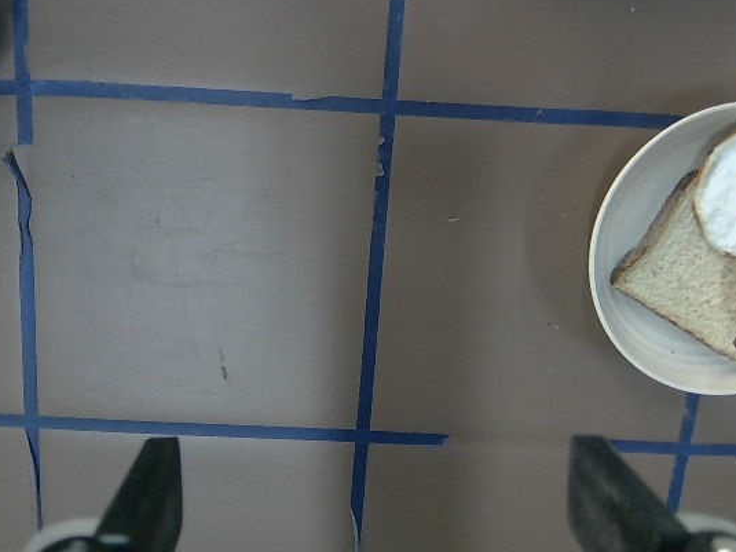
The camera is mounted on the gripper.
how far the plate seen at <656, 346> from gripper fingers
=> That's about 14.6 inches.
The gripper needs to line up with the bread seen at <699, 289>; what side-to-side move does that take?
=> That's 9.6 inches to the right.
Along the tool's pointing axis, how far past the tip is the bread seen at <699, 289>?
=> 10.8 inches ahead.
